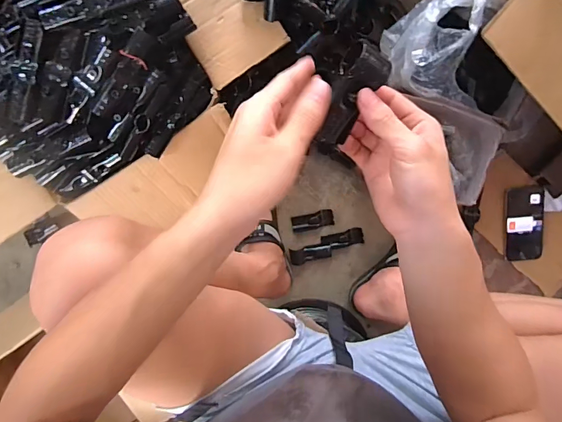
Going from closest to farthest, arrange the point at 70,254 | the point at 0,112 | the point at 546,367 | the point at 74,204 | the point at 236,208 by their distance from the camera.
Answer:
1. the point at 236,208
2. the point at 70,254
3. the point at 546,367
4. the point at 0,112
5. the point at 74,204

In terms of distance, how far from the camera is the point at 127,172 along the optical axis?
0.61 metres

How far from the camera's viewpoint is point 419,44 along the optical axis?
603mm

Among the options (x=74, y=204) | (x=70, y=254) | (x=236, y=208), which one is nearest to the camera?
(x=236, y=208)

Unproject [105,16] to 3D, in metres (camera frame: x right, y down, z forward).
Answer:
(-0.229, -0.254, 0.501)

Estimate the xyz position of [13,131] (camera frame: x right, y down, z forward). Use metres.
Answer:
(-0.380, -0.112, 0.545)

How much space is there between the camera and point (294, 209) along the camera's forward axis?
0.74m

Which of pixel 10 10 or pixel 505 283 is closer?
pixel 10 10

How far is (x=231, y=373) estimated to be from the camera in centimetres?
46.8

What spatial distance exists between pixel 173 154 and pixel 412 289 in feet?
1.36

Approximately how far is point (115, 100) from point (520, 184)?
28.36 inches

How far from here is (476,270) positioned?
1.108 ft

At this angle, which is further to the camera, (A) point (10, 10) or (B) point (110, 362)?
(A) point (10, 10)

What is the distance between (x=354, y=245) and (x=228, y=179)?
54.1cm

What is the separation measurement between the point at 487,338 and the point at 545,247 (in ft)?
1.73

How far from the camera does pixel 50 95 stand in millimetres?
512

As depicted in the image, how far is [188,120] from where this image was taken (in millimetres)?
586

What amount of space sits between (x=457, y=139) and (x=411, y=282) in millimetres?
393

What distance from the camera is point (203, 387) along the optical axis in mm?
444

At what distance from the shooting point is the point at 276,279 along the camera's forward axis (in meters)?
0.67

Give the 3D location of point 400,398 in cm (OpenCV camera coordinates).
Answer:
(15.1, 23.6, 48.4)

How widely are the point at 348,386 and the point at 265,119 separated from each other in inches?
12.23

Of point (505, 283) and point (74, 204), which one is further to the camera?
point (505, 283)
